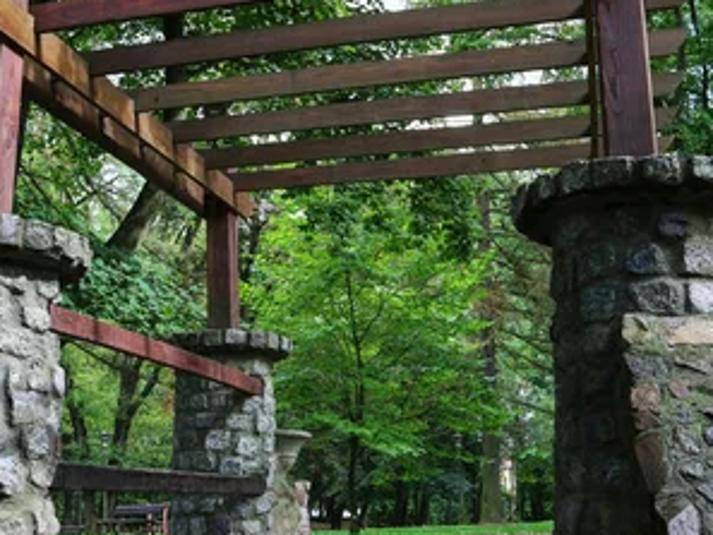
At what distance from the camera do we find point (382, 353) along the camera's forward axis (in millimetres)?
17051

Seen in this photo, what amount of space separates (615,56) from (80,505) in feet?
75.0

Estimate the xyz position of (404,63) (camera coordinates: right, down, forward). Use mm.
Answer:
(238, -1045, 5450)

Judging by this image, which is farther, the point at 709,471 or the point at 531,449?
the point at 531,449

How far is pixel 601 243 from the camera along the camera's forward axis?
3.70 m

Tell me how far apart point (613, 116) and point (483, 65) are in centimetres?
166

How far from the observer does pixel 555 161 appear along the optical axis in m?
7.12

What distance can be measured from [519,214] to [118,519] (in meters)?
17.4

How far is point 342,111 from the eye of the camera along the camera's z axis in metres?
6.21

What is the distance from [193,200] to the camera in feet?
24.0

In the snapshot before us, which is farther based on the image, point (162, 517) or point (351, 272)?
point (162, 517)

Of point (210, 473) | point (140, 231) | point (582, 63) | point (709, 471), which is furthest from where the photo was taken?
point (140, 231)

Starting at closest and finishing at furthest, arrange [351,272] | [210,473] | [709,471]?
[709,471], [210,473], [351,272]

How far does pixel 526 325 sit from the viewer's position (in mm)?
23140

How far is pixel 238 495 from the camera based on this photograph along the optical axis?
273 inches

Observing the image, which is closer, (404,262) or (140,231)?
(140,231)

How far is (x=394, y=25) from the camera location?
4657 millimetres

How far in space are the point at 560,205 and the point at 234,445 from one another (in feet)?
13.2

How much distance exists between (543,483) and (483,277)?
9.12 m

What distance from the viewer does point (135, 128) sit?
5840 mm

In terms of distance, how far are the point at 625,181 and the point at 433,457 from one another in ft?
65.7

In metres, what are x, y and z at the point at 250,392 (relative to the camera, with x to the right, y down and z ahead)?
(-0.73, 0.86, 7.22)

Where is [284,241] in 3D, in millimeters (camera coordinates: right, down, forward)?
(-1158, -421, 16739)
